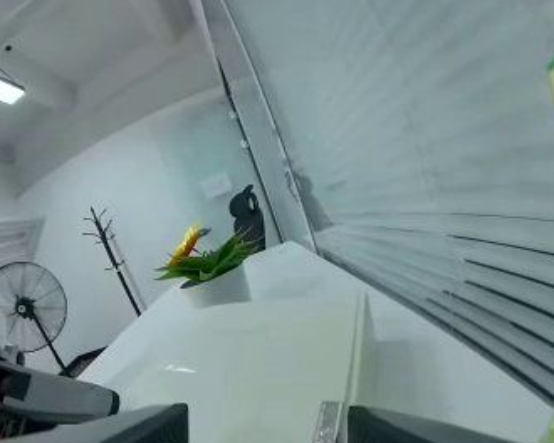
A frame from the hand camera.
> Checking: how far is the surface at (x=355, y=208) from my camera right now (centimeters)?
44.1 cm
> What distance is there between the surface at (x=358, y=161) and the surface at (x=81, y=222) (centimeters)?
310.9 cm
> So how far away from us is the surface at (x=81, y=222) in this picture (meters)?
2.463 m
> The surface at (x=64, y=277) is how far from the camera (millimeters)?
2433 mm
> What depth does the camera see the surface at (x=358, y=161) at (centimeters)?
37.6 cm
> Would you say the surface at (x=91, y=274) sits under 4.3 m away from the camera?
yes
